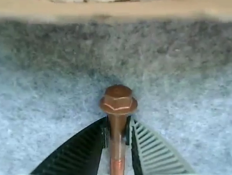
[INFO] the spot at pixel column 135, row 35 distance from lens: 9.5 centimetres
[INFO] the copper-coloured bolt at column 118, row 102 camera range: 9.8 centimetres
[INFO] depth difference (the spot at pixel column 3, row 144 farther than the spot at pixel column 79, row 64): 2.4 centimetres
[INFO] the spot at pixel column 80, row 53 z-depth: 9.9 centimetres
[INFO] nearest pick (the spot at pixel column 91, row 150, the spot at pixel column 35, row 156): the spot at pixel column 91, row 150
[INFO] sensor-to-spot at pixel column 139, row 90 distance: 10.6 centimetres
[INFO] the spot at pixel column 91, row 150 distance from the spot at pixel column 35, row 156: 5.6 centimetres
